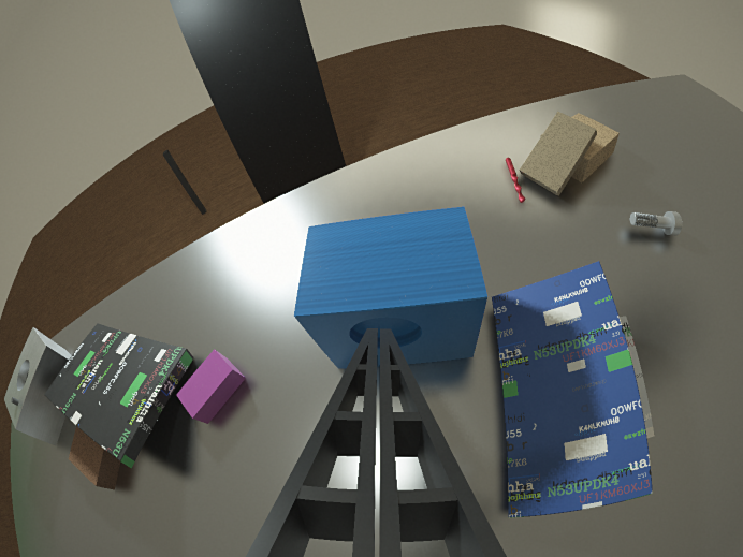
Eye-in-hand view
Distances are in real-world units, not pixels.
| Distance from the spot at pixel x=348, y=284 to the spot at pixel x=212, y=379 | 5 inches |
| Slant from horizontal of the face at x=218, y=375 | 1° |
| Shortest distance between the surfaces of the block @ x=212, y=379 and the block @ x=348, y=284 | 3 inches |
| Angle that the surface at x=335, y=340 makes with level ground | 90° |
